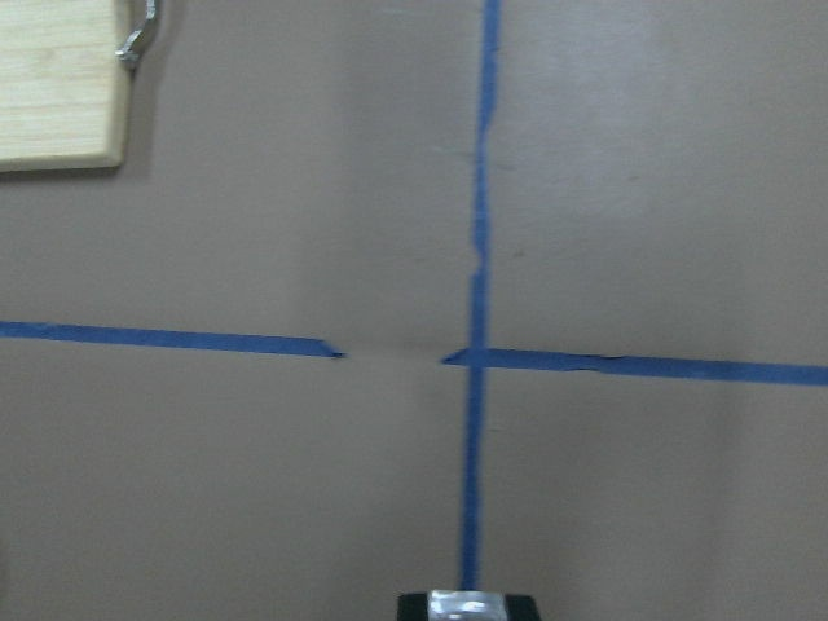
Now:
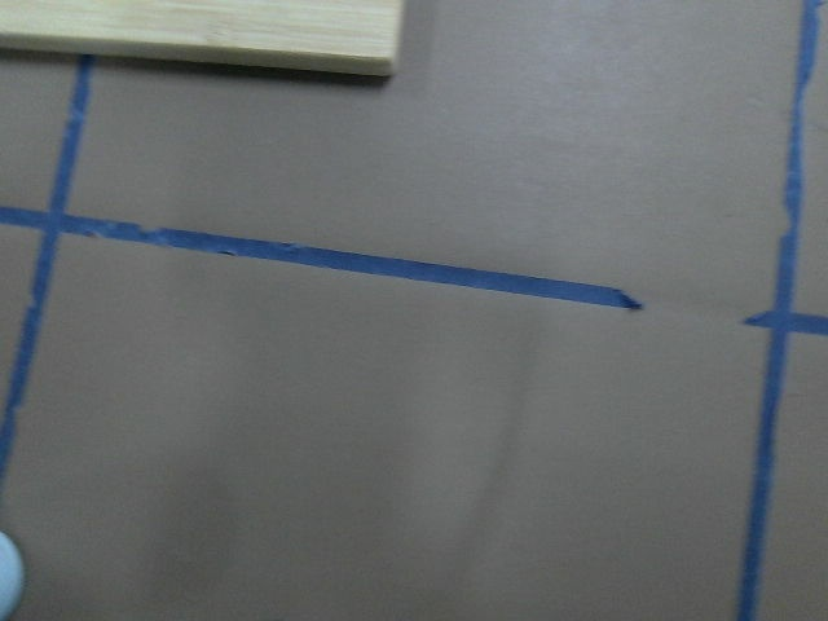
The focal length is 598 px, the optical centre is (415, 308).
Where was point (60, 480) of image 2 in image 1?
out of view
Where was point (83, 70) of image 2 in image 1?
out of view
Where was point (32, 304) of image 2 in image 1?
out of view
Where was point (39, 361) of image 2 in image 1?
out of view
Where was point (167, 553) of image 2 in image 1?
out of view
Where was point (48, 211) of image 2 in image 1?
out of view
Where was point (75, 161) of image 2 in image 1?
out of view
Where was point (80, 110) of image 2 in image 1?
out of view
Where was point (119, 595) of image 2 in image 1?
out of view
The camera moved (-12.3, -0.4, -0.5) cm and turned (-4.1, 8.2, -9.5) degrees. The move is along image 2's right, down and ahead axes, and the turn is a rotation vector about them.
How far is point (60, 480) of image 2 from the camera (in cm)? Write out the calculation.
Same point in image 1: out of view, so can't triangulate
Depth ≈ 31.5 cm
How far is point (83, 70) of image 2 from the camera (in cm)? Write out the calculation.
Same point in image 1: out of view, so can't triangulate
Depth ≈ 33.3 cm
